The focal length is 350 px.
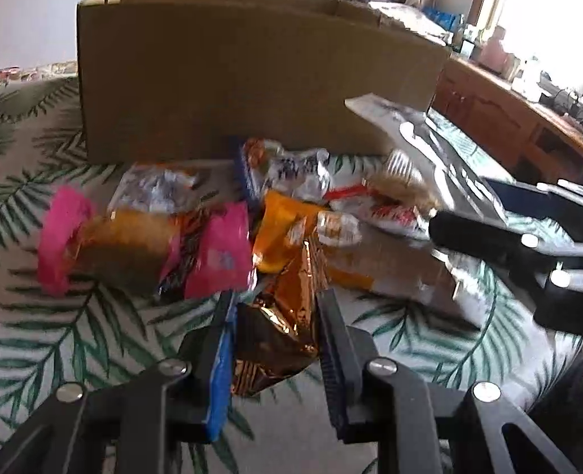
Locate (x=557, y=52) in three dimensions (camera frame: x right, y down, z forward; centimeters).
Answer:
(138.2, -90.2, 118.2)

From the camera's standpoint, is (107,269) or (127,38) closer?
(107,269)

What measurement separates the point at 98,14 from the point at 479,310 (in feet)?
0.985

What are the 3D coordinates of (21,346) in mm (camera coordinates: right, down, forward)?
(-130, 56, 124)

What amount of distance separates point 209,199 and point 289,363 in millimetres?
145

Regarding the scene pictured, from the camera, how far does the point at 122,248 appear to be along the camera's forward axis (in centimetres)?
14.9

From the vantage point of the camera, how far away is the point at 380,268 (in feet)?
0.662

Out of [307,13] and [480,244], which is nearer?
[480,244]

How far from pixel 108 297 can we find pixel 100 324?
17mm

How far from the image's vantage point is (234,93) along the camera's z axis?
22.7 centimetres

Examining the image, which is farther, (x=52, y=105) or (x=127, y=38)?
(x=52, y=105)

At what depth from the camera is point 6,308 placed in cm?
13.4

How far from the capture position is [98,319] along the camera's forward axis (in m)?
0.149

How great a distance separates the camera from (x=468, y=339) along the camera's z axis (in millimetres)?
190

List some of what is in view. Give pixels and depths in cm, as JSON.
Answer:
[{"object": "copper wrapper", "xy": [283, 315], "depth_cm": 11.6}]

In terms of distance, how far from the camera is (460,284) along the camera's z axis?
200 millimetres

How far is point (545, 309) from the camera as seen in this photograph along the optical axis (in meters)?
0.094

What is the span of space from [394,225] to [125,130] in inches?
7.73
